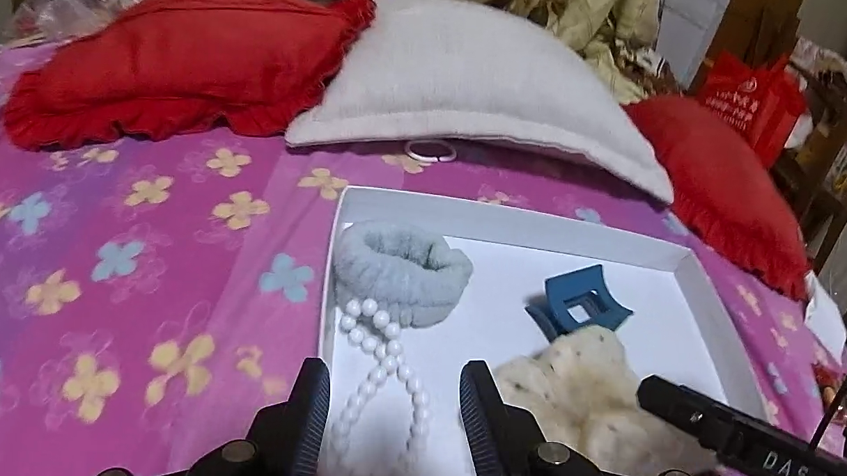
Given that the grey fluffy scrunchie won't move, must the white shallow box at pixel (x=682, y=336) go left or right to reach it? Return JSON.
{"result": "left"}
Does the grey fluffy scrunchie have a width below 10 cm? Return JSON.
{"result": true}
